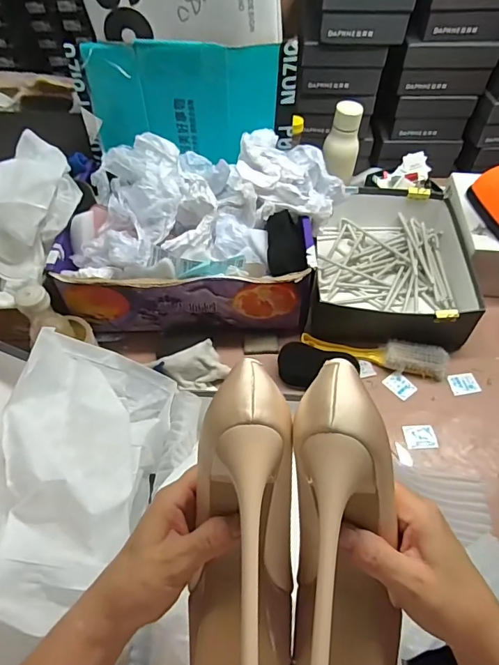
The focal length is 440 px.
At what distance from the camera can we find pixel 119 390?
589 millimetres

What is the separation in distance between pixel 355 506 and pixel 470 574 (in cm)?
8.3

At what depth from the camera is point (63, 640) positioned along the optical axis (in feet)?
0.932

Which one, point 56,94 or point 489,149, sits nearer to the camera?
point 56,94

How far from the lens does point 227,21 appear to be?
2.119 feet

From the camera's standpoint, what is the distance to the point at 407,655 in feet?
1.284

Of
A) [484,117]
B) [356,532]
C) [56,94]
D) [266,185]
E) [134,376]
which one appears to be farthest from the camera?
[484,117]

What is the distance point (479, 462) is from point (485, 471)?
0.049 feet

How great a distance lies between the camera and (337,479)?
25.8 centimetres

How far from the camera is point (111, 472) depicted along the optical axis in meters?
0.482

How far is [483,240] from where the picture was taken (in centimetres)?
74.9

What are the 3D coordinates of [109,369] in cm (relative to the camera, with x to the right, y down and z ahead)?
(-18.3, 4.8, 58.0)

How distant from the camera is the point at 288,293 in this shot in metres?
0.689

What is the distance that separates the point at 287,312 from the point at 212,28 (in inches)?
17.26

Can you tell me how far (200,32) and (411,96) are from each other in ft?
1.564

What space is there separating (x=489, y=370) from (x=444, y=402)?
0.102m

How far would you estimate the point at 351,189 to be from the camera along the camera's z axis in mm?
874

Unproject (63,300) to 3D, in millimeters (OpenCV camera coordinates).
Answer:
(-292, -51, 694)

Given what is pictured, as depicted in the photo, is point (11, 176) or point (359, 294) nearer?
point (11, 176)

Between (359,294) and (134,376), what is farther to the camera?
(359,294)

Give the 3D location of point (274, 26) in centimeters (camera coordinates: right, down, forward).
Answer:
(3.8, -45.3, 65.7)

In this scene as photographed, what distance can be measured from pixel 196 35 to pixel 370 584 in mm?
732

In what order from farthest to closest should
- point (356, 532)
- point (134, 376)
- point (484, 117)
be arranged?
1. point (484, 117)
2. point (134, 376)
3. point (356, 532)
